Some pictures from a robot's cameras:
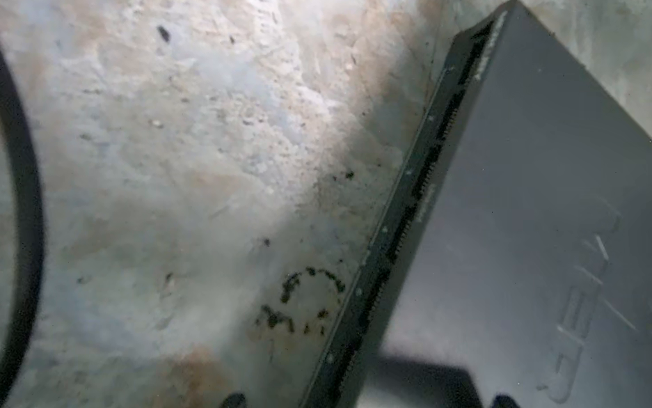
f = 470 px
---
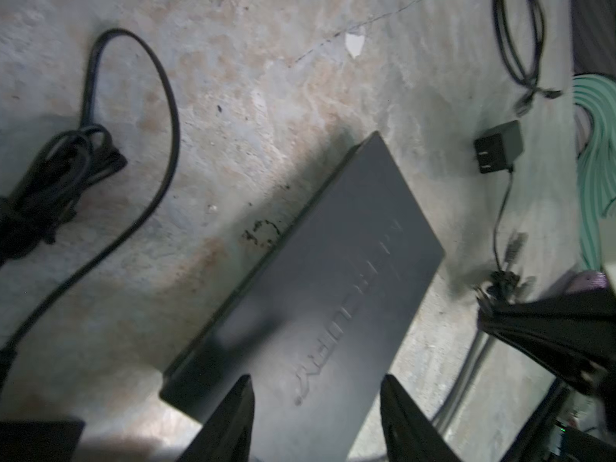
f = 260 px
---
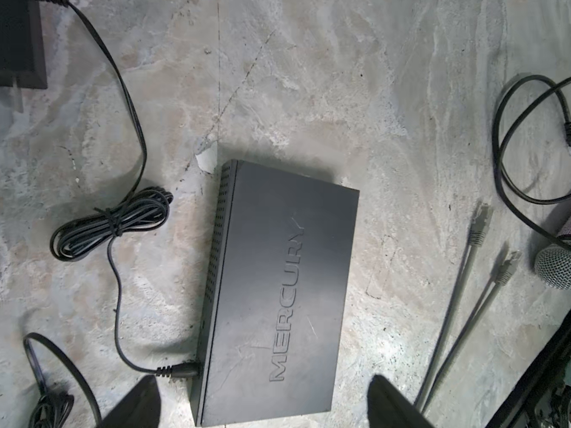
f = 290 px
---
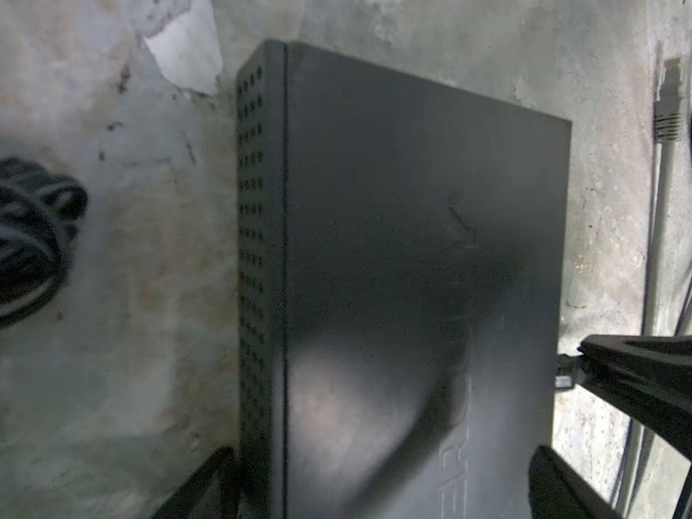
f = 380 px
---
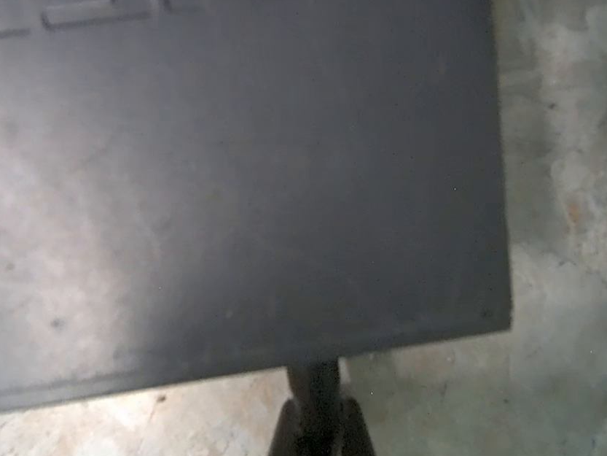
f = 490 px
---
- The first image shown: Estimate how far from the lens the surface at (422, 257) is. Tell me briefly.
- Maybe 9.3 centimeters.
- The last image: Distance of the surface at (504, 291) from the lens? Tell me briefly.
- Around 7.3 centimeters.
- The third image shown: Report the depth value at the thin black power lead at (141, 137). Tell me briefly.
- Approximately 17.5 centimeters.
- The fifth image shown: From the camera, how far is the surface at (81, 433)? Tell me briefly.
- About 10.4 centimeters from the camera.
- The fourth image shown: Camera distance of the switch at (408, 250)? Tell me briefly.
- I'd estimate 8.8 centimeters.
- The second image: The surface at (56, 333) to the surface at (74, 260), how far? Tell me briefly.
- I get 2.5 centimeters.
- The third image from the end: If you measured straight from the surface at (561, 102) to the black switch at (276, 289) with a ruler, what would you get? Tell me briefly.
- 45.3 centimeters
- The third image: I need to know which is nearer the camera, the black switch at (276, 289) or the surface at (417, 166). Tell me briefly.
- Looks like the black switch at (276, 289).
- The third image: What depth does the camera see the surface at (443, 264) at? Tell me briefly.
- About 30.9 centimeters from the camera.
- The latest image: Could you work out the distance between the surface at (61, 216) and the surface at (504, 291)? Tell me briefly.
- About 6.3 centimeters, straight-line.
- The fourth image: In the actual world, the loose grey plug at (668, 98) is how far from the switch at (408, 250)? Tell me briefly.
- They're about 21.0 centimeters apart.
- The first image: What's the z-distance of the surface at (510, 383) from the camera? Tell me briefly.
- I'd estimate 10.2 centimeters.
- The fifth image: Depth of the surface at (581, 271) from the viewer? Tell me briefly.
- 9.7 centimeters from the camera.
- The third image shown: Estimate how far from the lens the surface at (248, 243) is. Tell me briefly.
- Somewhere near 18.3 centimeters.
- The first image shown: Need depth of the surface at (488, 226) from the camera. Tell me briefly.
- Roughly 9.9 centimeters from the viewpoint.
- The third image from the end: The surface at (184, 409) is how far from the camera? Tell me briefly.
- The camera is 19.0 centimeters from the surface at (184, 409).
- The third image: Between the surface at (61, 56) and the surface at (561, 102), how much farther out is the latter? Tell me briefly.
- Around 24.6 centimeters, I think.
